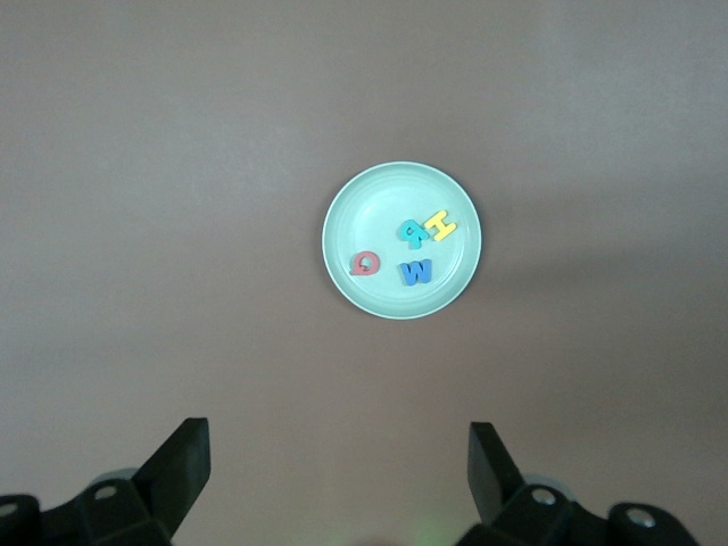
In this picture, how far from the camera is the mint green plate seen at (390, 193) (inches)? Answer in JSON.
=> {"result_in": 22.1}
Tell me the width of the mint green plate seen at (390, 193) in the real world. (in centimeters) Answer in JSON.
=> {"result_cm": 19.8}
